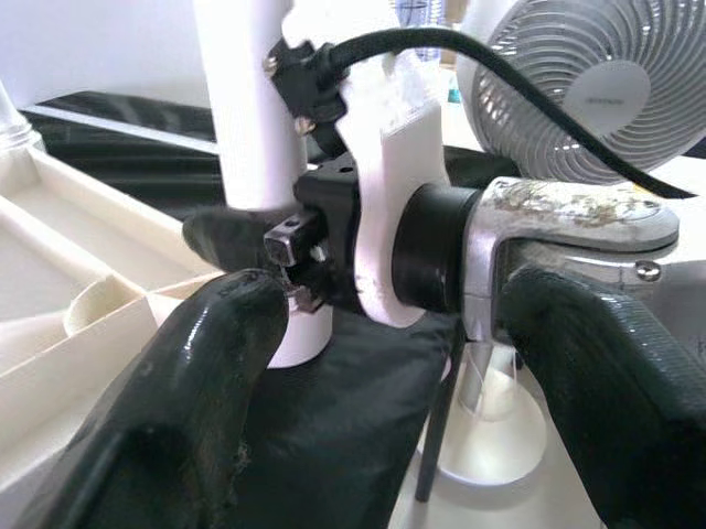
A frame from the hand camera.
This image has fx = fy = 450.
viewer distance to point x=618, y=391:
64mm.
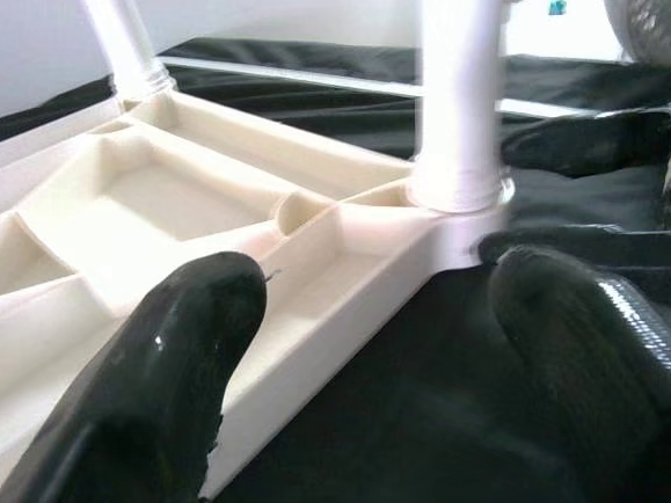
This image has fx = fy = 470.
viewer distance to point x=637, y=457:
60mm.
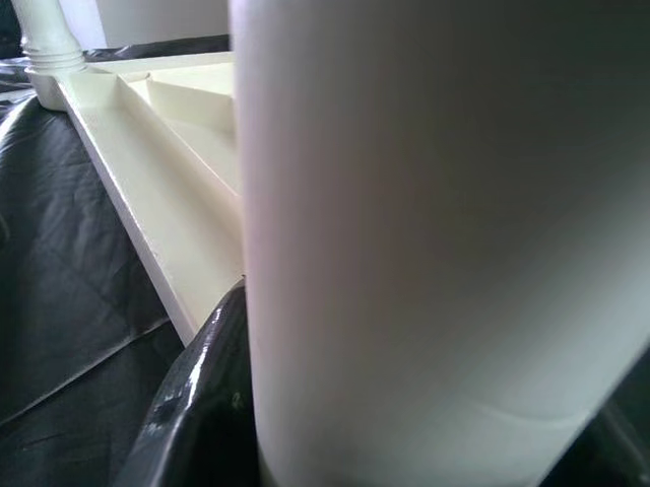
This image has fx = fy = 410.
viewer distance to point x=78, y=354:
189mm.
